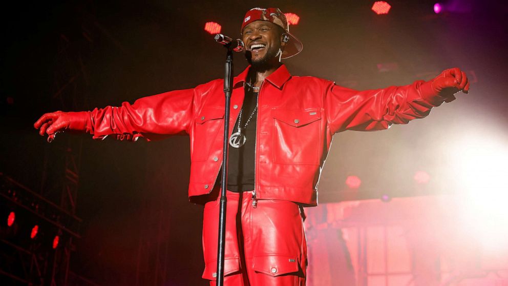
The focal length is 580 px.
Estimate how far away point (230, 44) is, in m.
3.113
